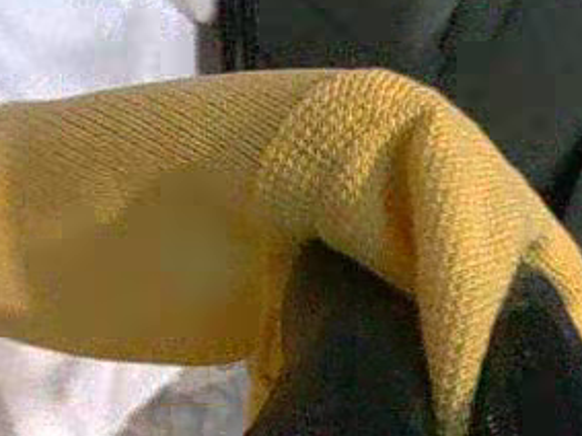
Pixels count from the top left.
Prompt: Does the gap between the lens and the spot at pixel (219, 169) exceed 0.05 metres?
Response: Yes

Prompt: Does the gap between the lens and the spot at pixel (323, 241) exceed 0.13 metres?
Response: No

Prompt: Does the gap between the lens and the spot at pixel (463, 194) exceed 0.1 metres?
Response: No

Prompt: Does the gap between the lens and the spot at pixel (204, 297) exceed 0.2 metres?
Response: No

